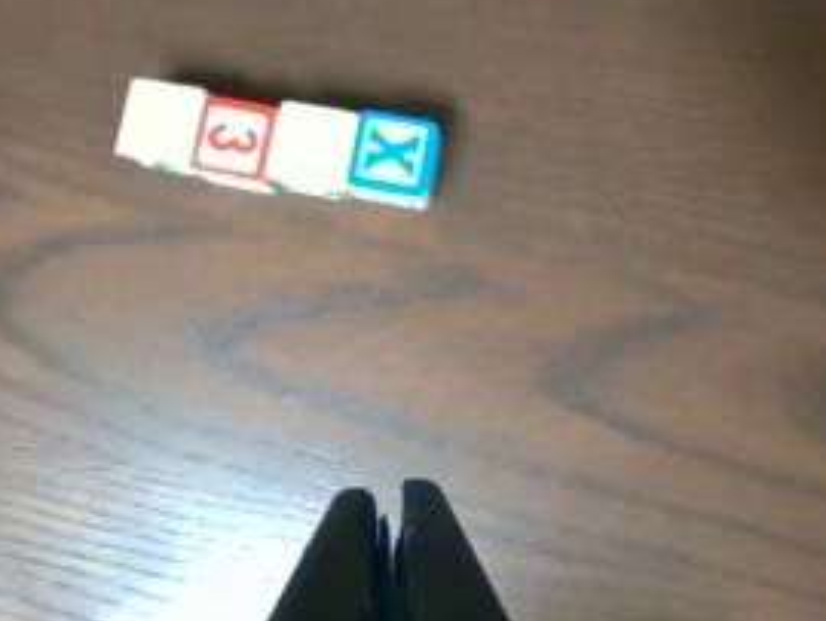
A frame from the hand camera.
(1) Edge to edge, how wide is the blue-faced block @ column 396, row 157?
Solution: About 3.1 centimeters across.
